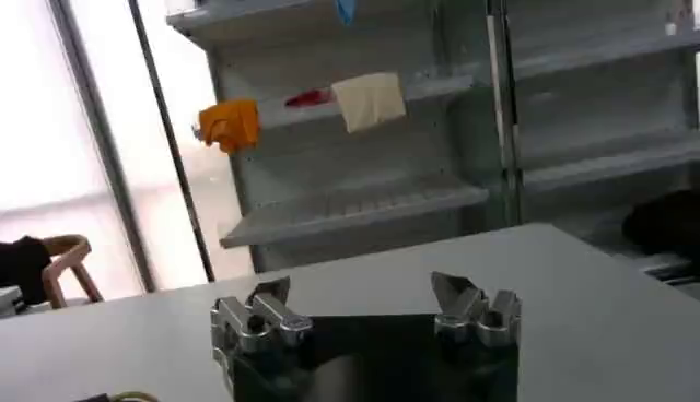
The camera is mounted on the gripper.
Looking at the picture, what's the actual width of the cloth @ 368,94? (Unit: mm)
Around 193 millimeters, I'd say.
